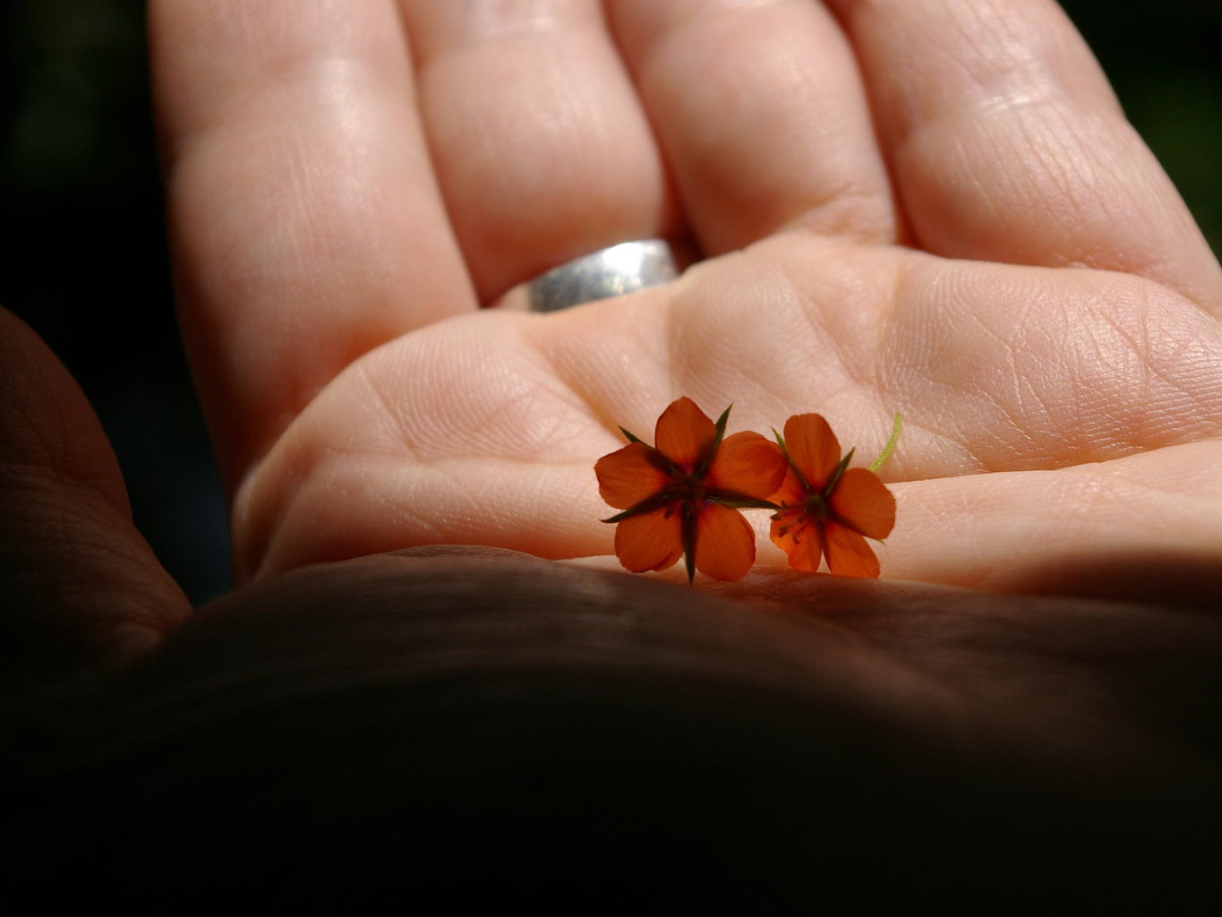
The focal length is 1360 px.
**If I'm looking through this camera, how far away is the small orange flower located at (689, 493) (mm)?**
Approx. 111mm.

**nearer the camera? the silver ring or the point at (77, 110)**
The silver ring.

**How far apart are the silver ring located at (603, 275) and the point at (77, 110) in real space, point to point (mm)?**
Approx. 107mm.

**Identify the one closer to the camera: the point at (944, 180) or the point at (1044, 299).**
The point at (1044, 299).

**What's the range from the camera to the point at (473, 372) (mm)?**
Approx. 136mm.

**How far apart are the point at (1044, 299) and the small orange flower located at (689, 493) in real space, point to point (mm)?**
Approx. 40mm.

